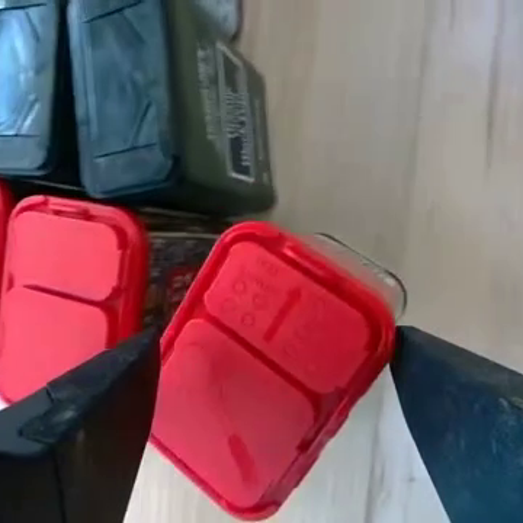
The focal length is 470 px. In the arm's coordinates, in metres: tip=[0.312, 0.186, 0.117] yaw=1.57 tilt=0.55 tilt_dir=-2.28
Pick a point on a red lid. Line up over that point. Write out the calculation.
Red lid: pixel (204, 311)
Going straight down, the gripper lands at: (279, 347)
Offset right in the image ≈ -0.013 m
Offset up in the image ≈ 0.009 m
Image right, in the arm's axes = (cos(yaw), sin(yaw)) = (cos(1.57), sin(1.57)) = (0.001, 1.000)
Image up, in the arm's axes = (-sin(yaw), cos(yaw)) = (-1.000, 0.001)
Move = offset right × image right + offset up × image up = -0.013 × (0.001, 1.000) + 0.009 × (-1.000, 0.001) = (-0.009, -0.013) m
Target = tip + move = (0.312, 0.186) + (-0.009, -0.013) = (0.303, 0.173) m
Length of the move = √((-0.009)² + (-0.013)²) = 0.016 m
Already lined up (within 0.02 m)? 0.016 < 0.02, so yes
